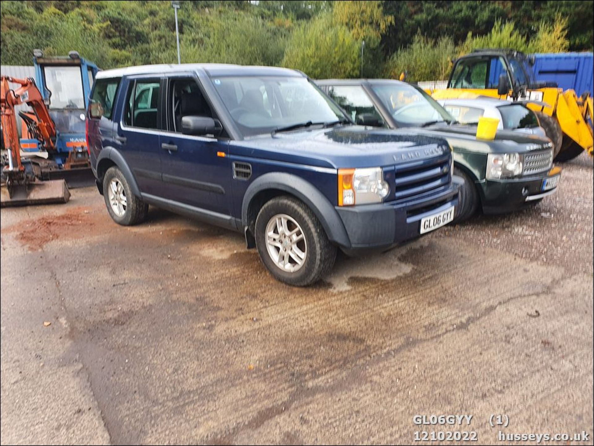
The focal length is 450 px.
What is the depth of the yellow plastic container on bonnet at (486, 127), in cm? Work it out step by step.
Edge pixels: (487, 117), (487, 140)
True size: about 29.1 cm
Size in the image = 140 - 117 = 23 px
Distance from the camera = focal length * true size / size in the image = 450 * 29.1 / 23 = 569.3 cm
